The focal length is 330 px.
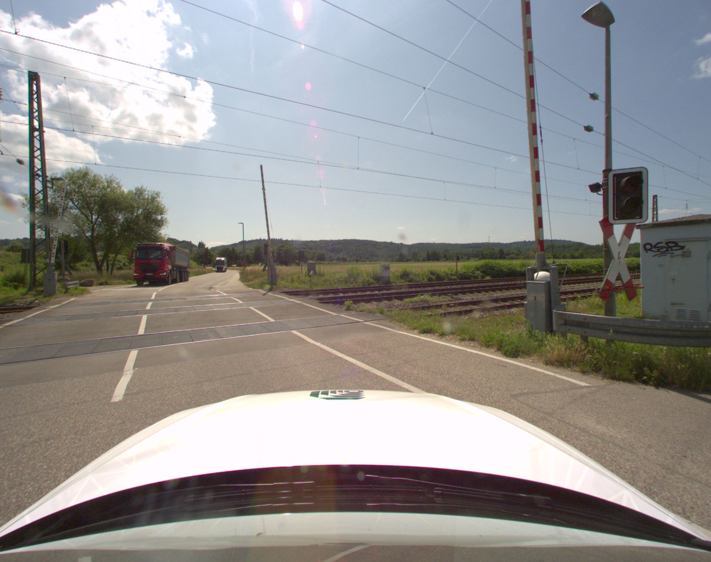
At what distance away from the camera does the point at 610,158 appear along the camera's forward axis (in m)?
5.93

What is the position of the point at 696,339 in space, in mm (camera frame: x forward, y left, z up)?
(4394, -4158, -696)

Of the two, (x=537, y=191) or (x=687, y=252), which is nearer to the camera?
(x=537, y=191)

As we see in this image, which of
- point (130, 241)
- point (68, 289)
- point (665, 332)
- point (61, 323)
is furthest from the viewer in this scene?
point (130, 241)

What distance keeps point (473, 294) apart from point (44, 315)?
59.2ft

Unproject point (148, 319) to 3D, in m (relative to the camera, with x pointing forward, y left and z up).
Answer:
(9.45, 6.23, -1.14)

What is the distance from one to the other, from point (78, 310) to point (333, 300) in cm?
999

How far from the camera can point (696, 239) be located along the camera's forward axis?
26.5 ft

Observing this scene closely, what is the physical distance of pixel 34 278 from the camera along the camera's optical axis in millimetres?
15707

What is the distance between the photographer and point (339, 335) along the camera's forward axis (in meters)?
7.46

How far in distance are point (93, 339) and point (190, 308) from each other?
14.8 ft

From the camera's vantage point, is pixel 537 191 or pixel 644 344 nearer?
pixel 644 344

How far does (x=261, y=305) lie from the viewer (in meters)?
12.2

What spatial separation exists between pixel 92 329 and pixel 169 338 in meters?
2.55

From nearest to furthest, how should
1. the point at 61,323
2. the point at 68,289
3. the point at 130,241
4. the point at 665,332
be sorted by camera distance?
the point at 665,332 → the point at 61,323 → the point at 68,289 → the point at 130,241

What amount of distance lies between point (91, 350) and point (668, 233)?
13068mm

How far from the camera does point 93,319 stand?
9.42m

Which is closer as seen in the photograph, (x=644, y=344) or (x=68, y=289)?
(x=644, y=344)

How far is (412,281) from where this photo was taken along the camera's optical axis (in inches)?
1062

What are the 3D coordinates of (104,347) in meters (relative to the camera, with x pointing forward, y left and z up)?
(6.46, 5.21, -1.36)

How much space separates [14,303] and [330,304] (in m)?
14.1

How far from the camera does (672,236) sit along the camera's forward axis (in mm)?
8381

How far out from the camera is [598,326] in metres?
4.96
